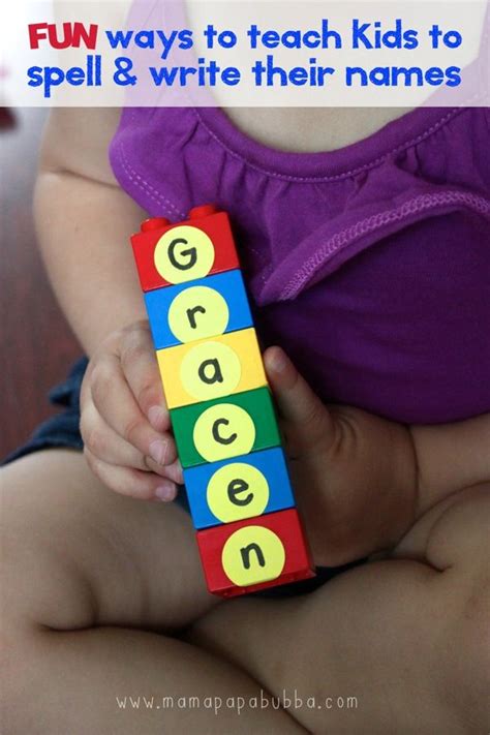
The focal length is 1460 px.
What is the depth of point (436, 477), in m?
0.558
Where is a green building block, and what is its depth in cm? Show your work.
Position in the image: (241, 400)
Endpoints: (174, 435), (274, 414)
Size in pixels = sqrt((274 - 174)**2 + (435 - 414)**2) = 102 px
Physical size ~ 3.1 cm
Distance from the camera = focal length * physical size / size in pixels = 1460 * 3.1 / 102 = 44.4 cm
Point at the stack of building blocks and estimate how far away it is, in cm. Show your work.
Position in the image: (218, 403)
Endpoints: (178, 223), (262, 586)
Size in pixels = sqrt((262 - 178)**2 + (586 - 223)**2) = 373 px
Physical size ~ 11.5 cm
Distance from the camera = focal length * physical size / size in pixels = 1460 * 11.5 / 373 = 45.0 cm
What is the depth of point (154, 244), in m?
0.461
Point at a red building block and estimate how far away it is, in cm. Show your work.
Position in the image: (254, 553)
Endpoints: (203, 562), (306, 544)
Size in pixels = sqrt((306 - 203)**2 + (562 - 544)**2) = 105 px
Physical size ~ 3.2 cm
Distance from the camera = focal length * physical size / size in pixels = 1460 * 3.2 / 105 = 44.5 cm
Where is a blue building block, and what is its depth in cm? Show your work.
Position in the image: (238, 488)
Endpoints: (189, 500), (287, 476)
Size in pixels = sqrt((287 - 189)**2 + (500 - 476)**2) = 101 px
Physical size ~ 3.1 cm
Distance from the camera = focal length * physical size / size in pixels = 1460 * 3.1 / 101 = 44.8 cm
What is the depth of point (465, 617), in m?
0.481
